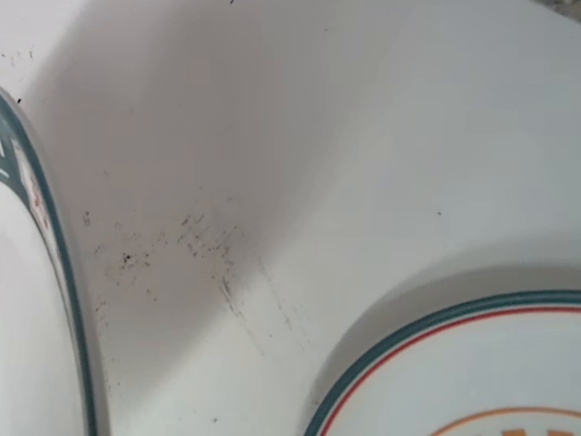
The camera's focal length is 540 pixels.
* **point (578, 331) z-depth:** 8.8 inches
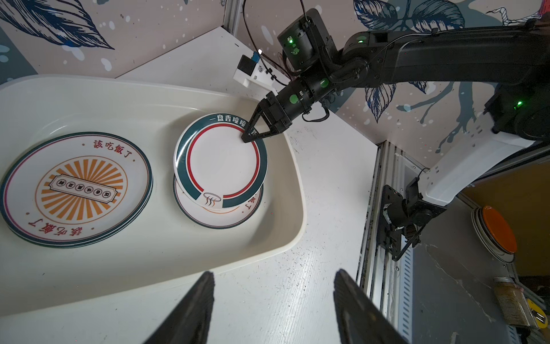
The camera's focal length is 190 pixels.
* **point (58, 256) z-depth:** 11.1 inches
